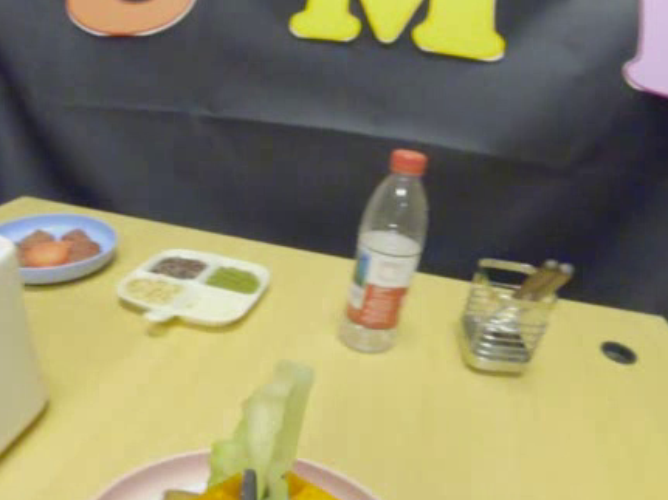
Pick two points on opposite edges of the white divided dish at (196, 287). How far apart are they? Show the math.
Actual size ≈ 16.7 cm
Edges: (120, 284), (264, 292)
Size in the image = sqrt((264 - 120)^2 + (292 - 284)^2) = 144 px
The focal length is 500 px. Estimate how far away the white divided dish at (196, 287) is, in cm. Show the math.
Depth = focal length * actual size / size in the image = 500 * 16.7 / 144 = 58.0 cm
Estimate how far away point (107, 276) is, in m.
0.596
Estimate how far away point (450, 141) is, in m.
0.767
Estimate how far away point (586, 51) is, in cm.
64.7
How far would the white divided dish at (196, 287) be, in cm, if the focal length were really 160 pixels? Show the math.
Depth = focal length * actual size / size in the image = 160 * 16.7 / 144 = 18.6 cm
